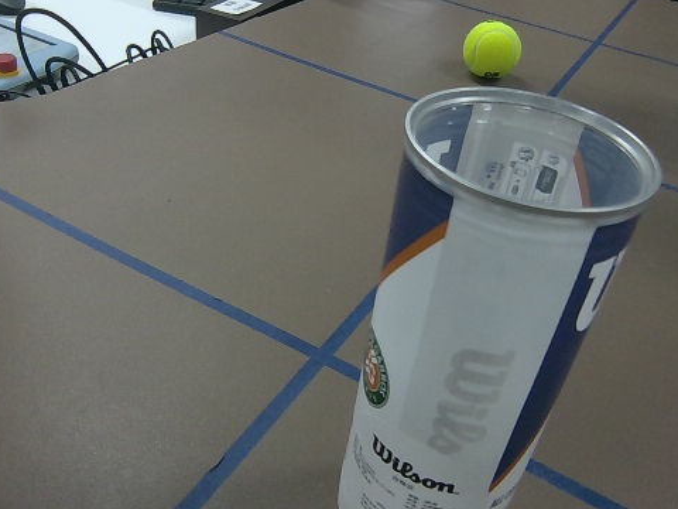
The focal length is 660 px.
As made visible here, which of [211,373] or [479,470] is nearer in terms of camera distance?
[479,470]

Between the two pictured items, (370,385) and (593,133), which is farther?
(370,385)

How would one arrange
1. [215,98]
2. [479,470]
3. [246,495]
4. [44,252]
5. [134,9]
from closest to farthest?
[479,470], [246,495], [44,252], [215,98], [134,9]

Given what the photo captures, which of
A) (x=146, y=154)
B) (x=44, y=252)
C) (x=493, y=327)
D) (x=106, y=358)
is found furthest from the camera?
(x=146, y=154)

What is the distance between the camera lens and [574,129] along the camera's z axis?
0.221 metres

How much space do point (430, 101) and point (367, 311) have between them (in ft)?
0.816

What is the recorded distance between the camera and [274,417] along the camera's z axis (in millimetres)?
366

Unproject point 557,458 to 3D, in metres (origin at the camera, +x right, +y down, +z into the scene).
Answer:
(0.121, 0.113, 0.365)

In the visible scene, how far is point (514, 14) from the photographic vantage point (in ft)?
3.412

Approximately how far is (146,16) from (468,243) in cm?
109.7

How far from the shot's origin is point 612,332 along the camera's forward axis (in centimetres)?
45.5

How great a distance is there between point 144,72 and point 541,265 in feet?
2.026

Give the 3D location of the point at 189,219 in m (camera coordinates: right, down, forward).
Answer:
(-0.114, -0.027, 0.503)

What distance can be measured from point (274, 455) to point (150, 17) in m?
0.980

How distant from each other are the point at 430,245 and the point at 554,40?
876 millimetres

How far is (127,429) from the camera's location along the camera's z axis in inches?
13.76

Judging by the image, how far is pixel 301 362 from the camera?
1.315ft

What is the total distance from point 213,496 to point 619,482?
21.6 centimetres

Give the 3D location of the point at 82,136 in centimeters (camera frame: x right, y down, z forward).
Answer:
(-22.7, -10.5, 58.1)

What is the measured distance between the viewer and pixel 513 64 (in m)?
0.792

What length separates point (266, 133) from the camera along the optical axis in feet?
2.054

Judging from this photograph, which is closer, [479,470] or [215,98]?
[479,470]

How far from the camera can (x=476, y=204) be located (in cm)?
17.7
